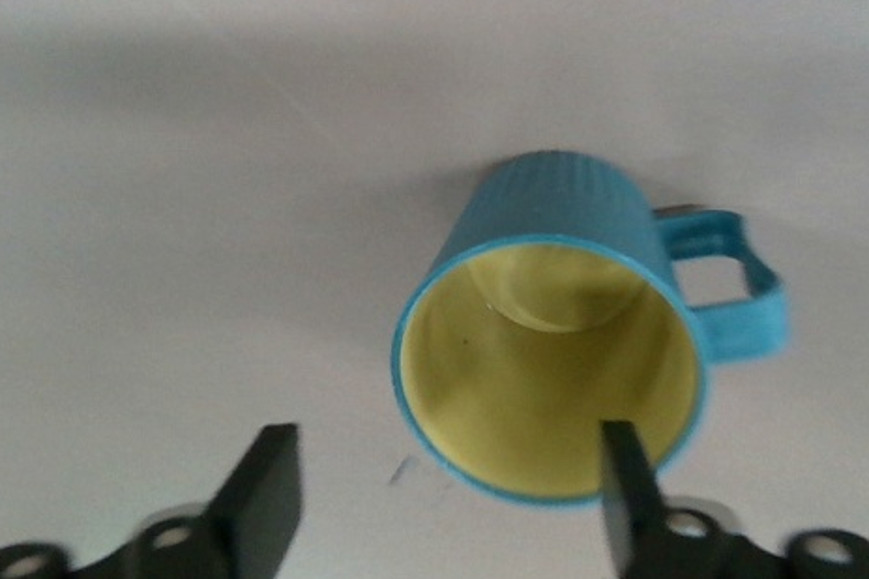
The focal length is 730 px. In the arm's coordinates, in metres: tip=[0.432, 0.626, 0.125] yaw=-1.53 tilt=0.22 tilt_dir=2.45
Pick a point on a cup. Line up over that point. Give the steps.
Cup: pixel (549, 325)
Where the gripper would land: (510, 263)
Gap right in the image ≈ 0.015 m
Gap up in the image ≈ -0.025 m
Image right, in the arm's axes = (cos(yaw), sin(yaw)) = (cos(-1.53), sin(-1.53)) = (0.041, -0.999)
Image up, in the arm's axes = (-sin(yaw), cos(yaw)) = (0.999, 0.041)
Move = gap right × image right + gap up × image up = 0.015 × (0.041, -0.999) + (-0.025) × (0.999, 0.041) = (-0.024, -0.016) m
Goal = tip + move = (0.432, 0.626) + (-0.024, -0.016) = (0.408, 0.610) m
Length of the move = √((-0.024)² + (-0.016)²) = 0.029 m
Lined up already (within 0.02 m)? 0.029 ≥ 0.02, so no
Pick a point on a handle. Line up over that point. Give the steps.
Handle: pixel (744, 328)
Where the gripper would land: (510, 263)
Gap right in the image ≈ 0.077 m
Gap up in the image ≈ 0.000 m
Image right, in the arm's axes = (cos(yaw), sin(yaw)) = (cos(-1.53), sin(-1.53)) = (0.041, -0.999)
Image up, in the arm's axes = (-sin(yaw), cos(yaw)) = (0.999, 0.041)
Move = gap right × image right + gap up × image up = 0.077 × (0.041, -0.999) + 0.000 × (0.999, 0.041) = (0.003, -0.077) m
Goal = tip + move = (0.432, 0.626) + (0.003, -0.077) = (0.435, 0.549) m
Length of the move = √(0.003² + (-0.077)²) = 0.077 m
Lined up already (within 0.02 m)? 0.077 ≥ 0.02, so no
